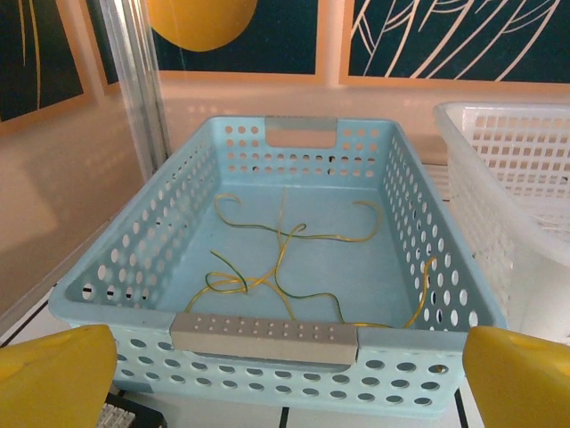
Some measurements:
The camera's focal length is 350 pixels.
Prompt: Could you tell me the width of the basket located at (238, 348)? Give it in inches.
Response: 8.2 inches

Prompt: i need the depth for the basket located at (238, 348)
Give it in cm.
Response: 15.3 centimeters

